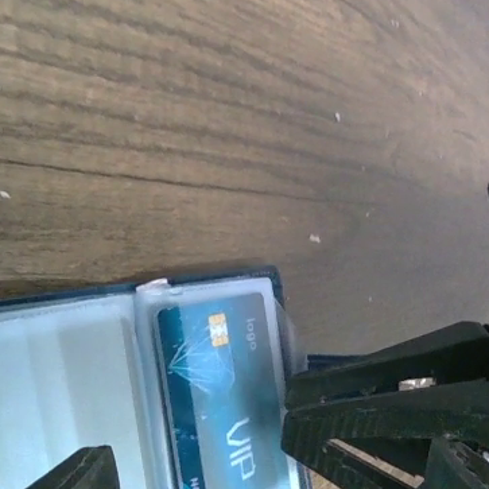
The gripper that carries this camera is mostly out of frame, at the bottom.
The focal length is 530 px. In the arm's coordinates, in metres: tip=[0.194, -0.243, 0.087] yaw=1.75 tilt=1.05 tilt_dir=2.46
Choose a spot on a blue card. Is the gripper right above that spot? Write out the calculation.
Blue card: pixel (239, 486)
Where the gripper would land: (66, 446)
Gap right in the picture ≈ 0.065 m
Gap up in the picture ≈ -0.021 m
Picture right, in the arm's axes = (cos(yaw), sin(yaw)) = (cos(1.75), sin(1.75)) = (-0.178, 0.984)
Picture up, in the arm's axes = (-sin(yaw), cos(yaw)) = (-0.984, -0.178)
Move = gap right × picture right + gap up × picture up = 0.065 × (-0.178, 0.984) + (-0.021) × (-0.984, -0.178) = (0.009, 0.068) m
Target = tip + move = (0.194, -0.243) + (0.009, 0.068) = (0.203, -0.175) m
Distance to move = √(0.009² + 0.068²) = 0.069 m
Lined up (within 0.02 m)? 0.069 ≥ 0.02, so no
